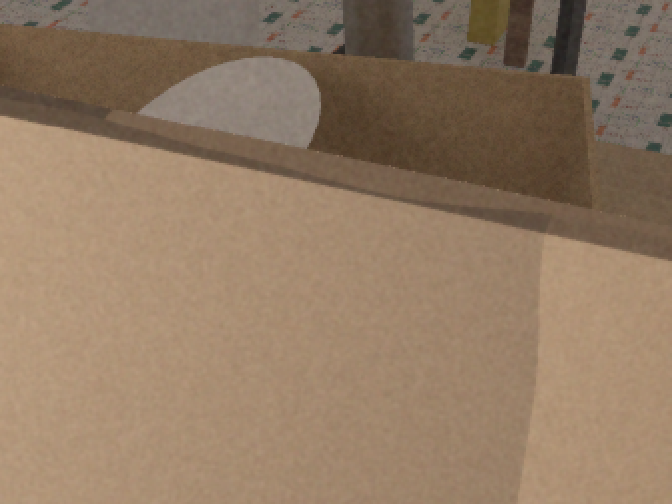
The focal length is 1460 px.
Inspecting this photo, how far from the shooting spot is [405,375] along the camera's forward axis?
44.6cm

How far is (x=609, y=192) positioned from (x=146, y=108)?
570 millimetres

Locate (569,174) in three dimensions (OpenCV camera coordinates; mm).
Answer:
(226, -75, 1422)

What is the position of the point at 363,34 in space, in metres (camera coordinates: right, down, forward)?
(0.029, -0.224, 1.520)

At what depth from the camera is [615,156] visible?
175.8 cm

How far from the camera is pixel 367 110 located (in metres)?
1.432

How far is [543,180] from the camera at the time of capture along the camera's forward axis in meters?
1.449

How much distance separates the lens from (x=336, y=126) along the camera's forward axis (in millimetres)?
1445

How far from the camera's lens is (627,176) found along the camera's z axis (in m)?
1.714

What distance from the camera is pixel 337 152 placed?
145.8 centimetres

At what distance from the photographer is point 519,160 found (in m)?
1.441

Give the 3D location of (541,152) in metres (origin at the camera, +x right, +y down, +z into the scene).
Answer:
(0.200, -0.097, 1.434)

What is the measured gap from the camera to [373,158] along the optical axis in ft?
4.781
